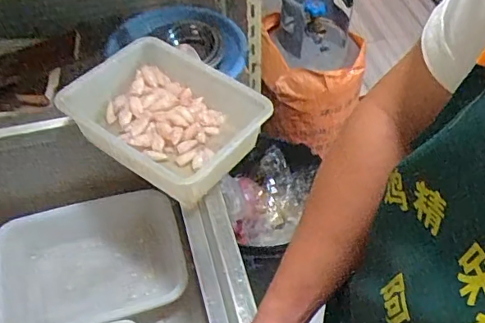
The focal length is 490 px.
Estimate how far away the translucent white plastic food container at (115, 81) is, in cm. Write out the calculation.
Edge pixels: (94, 66), (237, 164)
True span ≈ 27.7 cm
Span in the image = √((237 - 94)² + (164 - 66)²) = 173 px
Depth = focal length × true span / span in the image = 490 × 27.7 / 173 = 78.5 cm
